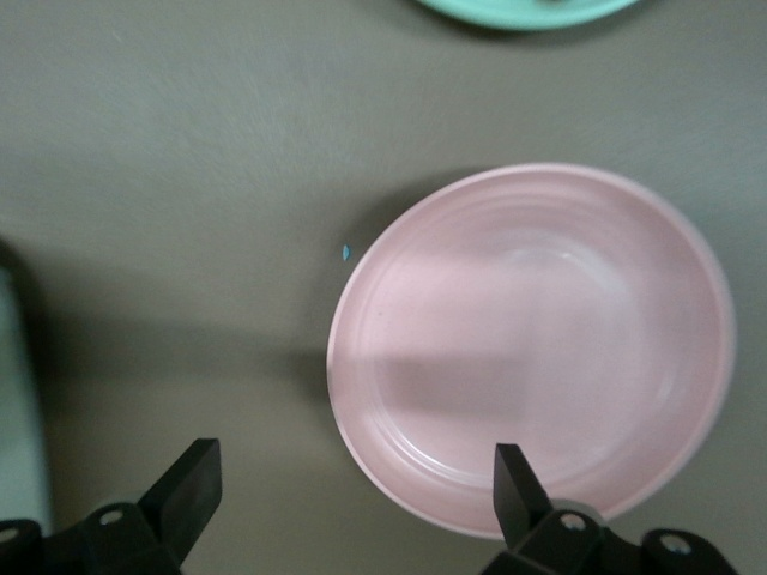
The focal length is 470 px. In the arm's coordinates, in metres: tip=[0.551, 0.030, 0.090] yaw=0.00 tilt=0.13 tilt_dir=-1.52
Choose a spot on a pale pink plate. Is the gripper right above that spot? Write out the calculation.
Pale pink plate: pixel (533, 349)
Going straight down, the gripper lands at: (367, 369)
Error right in the image ~ 0.093 m
Error up in the image ~ 0.008 m
Image right, in the arm's axes = (cos(yaw), sin(yaw)) = (cos(0.00), sin(0.00)) = (1.000, 0.000)
Image up, in the arm's axes = (-sin(yaw), cos(yaw)) = (0.000, 1.000)
Move = error right * image right + error up * image up = 0.093 * (1.000, 0.000) + 0.008 * (0.000, 1.000) = (0.093, 0.008) m
New position = tip + move = (0.551, 0.030) + (0.093, 0.008) = (0.644, 0.038) m
Distance to move = sqrt(0.093**2 + 0.008**2) = 0.093 m
Lined up (within 0.02 m)? 0.093 >= 0.02, so no
